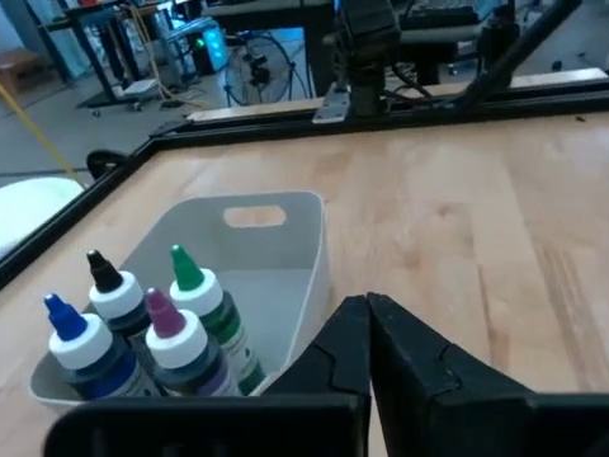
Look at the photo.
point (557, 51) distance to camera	2.953 m.
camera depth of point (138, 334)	0.255 m.
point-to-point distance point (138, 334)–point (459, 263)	0.252 m.
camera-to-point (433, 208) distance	0.417 m.
